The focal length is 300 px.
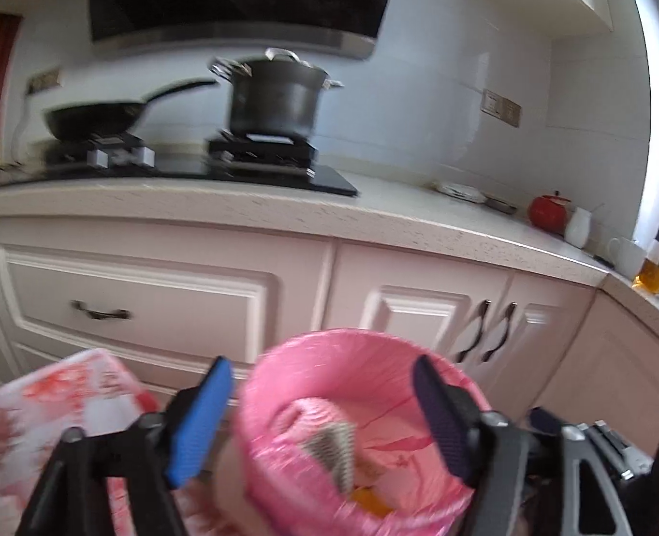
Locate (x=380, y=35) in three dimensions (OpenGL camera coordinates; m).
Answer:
(0.162, 0.721, -0.706)

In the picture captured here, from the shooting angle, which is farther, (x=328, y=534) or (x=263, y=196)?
(x=263, y=196)

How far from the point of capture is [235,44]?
672mm

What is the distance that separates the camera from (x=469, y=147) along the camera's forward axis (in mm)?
866

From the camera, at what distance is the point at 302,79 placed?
0.48 meters

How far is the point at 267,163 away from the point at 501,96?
87.3 cm

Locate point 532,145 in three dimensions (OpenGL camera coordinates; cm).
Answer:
(76.2, 47.3, -86.5)

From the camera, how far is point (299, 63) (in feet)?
1.49

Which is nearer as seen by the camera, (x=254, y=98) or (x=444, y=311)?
(x=444, y=311)

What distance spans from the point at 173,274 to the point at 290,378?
22.0 cm

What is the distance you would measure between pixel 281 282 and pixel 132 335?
0.28m

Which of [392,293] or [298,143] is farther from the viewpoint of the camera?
[298,143]

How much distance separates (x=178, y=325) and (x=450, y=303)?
1.379 ft

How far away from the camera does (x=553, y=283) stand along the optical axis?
1.419 ft

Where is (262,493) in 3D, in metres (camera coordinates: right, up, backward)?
(-0.049, -0.166, -0.171)

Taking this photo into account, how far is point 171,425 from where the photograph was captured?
73 millimetres

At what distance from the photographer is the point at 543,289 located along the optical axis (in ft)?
1.43

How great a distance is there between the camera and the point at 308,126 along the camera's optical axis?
1.787ft

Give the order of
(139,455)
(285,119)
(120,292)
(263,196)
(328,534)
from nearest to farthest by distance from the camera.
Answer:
(139,455) → (328,534) → (263,196) → (120,292) → (285,119)

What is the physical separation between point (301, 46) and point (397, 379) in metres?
0.86

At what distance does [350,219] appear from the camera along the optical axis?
335 mm

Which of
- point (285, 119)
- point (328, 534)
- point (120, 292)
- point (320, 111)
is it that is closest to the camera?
point (328, 534)

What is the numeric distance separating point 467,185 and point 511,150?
242 mm
